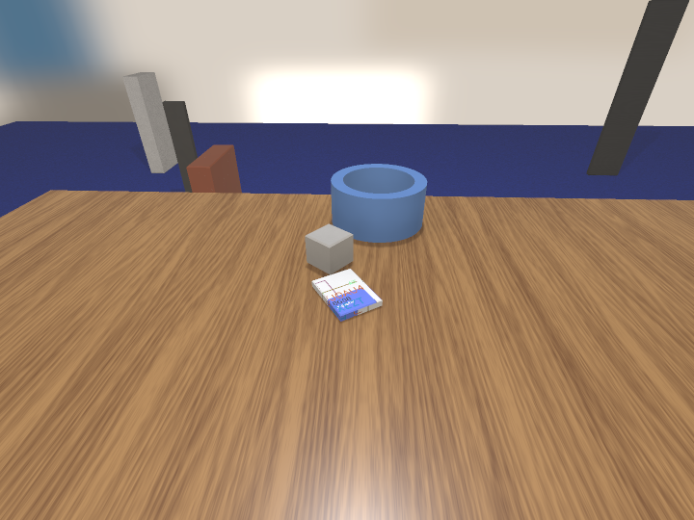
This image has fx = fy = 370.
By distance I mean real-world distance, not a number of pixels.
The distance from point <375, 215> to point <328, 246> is 0.071m.
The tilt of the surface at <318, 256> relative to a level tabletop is 90°.
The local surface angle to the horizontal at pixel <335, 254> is 90°.
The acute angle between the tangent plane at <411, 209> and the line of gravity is 0°.
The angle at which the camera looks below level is 33°.
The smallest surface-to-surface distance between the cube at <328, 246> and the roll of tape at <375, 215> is 0.032m.
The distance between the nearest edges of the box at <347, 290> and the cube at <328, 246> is 0.006m.
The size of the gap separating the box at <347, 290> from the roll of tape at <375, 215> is 0.060m.
